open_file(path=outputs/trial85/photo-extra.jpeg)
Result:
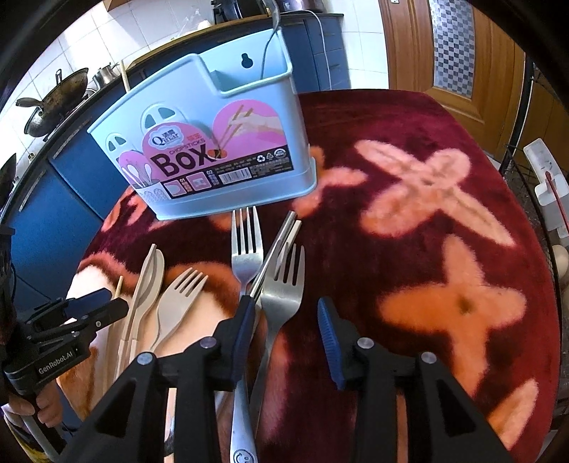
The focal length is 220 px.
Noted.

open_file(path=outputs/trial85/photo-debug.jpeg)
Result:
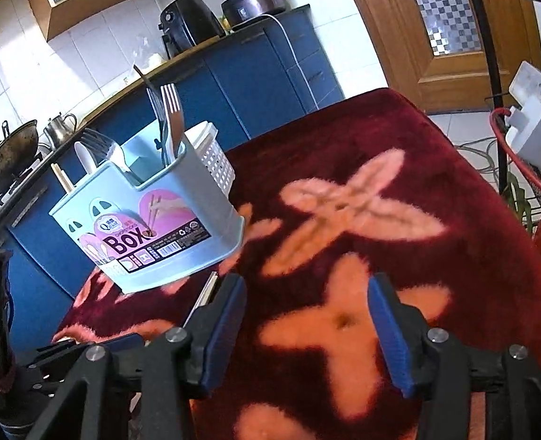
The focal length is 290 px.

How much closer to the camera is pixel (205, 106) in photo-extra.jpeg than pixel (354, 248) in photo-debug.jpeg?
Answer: 0.082 m
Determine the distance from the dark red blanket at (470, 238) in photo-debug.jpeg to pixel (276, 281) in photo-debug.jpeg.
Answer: 0.139 m
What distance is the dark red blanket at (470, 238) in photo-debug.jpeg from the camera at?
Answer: 0.146 m
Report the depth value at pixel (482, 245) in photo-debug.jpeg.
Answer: 0.137 m
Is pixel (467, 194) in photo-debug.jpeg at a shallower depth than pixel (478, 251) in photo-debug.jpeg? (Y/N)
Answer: N
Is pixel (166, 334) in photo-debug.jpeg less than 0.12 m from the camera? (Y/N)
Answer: Y
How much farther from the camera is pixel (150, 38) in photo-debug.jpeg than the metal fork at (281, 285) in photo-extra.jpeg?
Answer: 0.917 m
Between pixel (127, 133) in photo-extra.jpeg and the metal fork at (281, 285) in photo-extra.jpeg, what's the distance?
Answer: 0.172 m
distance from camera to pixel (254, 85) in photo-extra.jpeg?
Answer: 0.108 m
